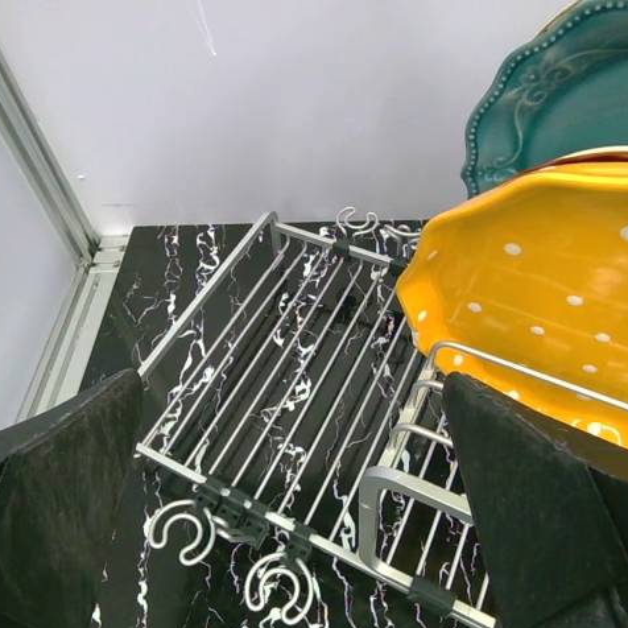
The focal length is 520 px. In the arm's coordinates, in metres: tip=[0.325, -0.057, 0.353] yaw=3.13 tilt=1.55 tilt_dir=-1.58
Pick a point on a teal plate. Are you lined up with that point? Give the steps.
Teal plate: pixel (623, 73)
Spot straight below the gripper: (324, 613)
Offset right in the image ≈ 0.168 m
Offset up in the image ≈ 0.193 m
Image right, in the arm's axes = (cos(yaw), sin(yaw)) = (cos(3.13), sin(3.13)) = (-1.000, 0.012)
Image up, in the arm's axes = (-sin(yaw), cos(yaw)) = (-0.012, -1.000)
Move = offset right × image right + offset up × image up = 0.168 × (-1.000, 0.012) + 0.193 × (-0.012, -1.000) = (-0.170, -0.191) m
Target = tip + move = (0.325, -0.057) + (-0.170, -0.191) = (0.155, -0.248) m
Distance to move = √((-0.170)² + (-0.191)²) = 0.256 m
Lined up (within 0.02 m)? 0.256 ≥ 0.02, so no
